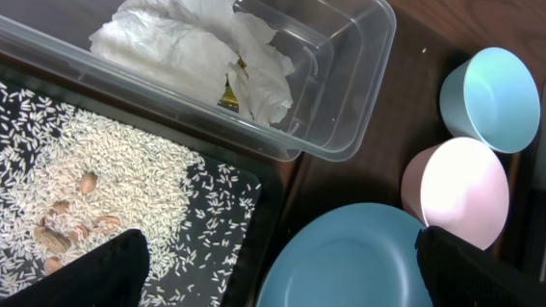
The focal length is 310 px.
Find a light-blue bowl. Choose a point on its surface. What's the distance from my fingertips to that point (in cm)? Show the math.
Where the fingertips would meet: pixel (277, 245), depth ≈ 9.5 cm
Light-blue bowl: pixel (488, 99), depth ≈ 39.1 cm
Forward = object depth - fingertip depth = 39.1 - 9.5 = 29.6 cm
Right of the fingertips ≈ 26.4 cm
Down from the fingertips ≈ -7.8 cm
Distance = √(forward² + right² + down²) = √(29.6² + 26.4² + (-7.8)²) = 40.4 cm
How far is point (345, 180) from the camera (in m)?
0.33
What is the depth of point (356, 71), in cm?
26.7
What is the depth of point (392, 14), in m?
0.24
